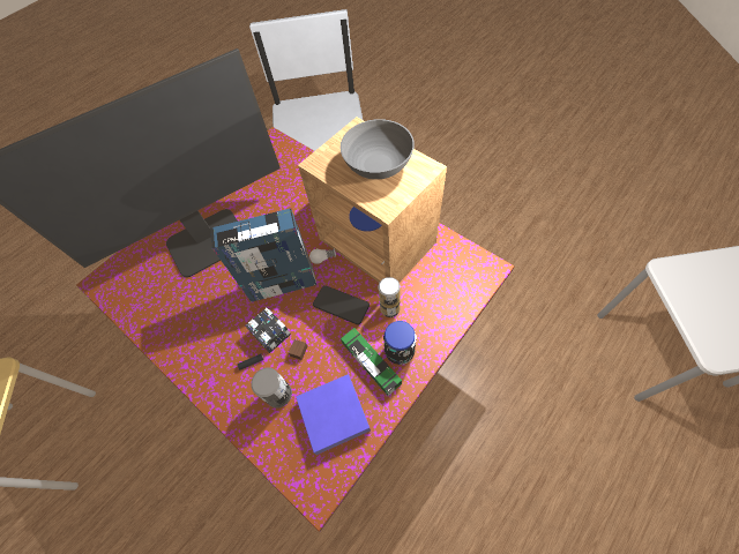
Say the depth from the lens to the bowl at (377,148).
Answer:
~96.6 cm.
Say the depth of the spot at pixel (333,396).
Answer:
~96.8 cm.
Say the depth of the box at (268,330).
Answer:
~104.6 cm.
